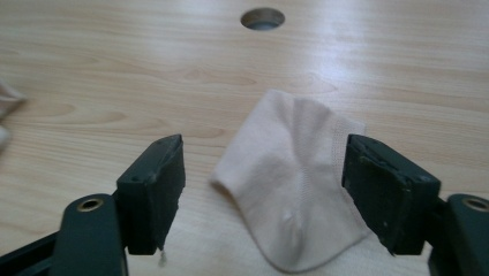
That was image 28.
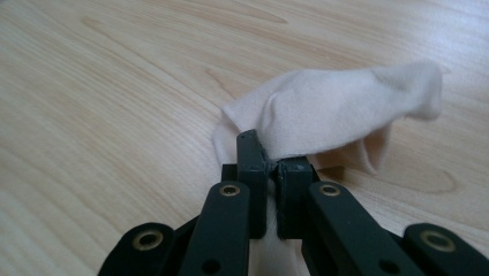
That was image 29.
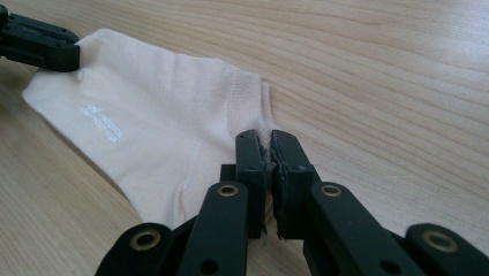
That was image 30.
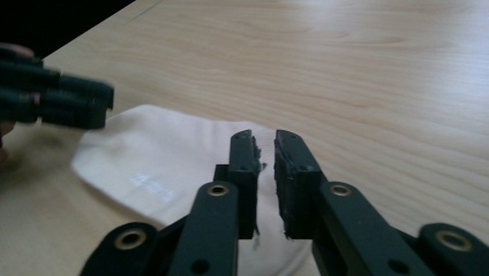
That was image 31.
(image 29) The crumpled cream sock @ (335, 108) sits 85 millimeters from the camera.
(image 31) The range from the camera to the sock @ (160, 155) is 187 millimeters.
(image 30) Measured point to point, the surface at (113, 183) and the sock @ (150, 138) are 30 millimeters apart.
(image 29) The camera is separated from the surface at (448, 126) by 121 millimeters.
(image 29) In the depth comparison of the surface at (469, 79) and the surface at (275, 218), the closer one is the surface at (275, 218).
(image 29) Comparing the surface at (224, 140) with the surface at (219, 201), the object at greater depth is the surface at (224, 140).
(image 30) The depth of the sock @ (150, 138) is 139 millimeters.
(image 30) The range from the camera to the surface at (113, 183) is 131 millimeters.
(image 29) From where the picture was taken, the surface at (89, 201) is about 125 millimeters away.
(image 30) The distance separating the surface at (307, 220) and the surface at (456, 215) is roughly 67 millimeters.
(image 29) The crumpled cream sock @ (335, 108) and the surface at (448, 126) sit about 78 millimeters from each other.
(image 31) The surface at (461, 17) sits 227 millimeters from the camera.
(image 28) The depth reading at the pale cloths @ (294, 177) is 162 millimeters.
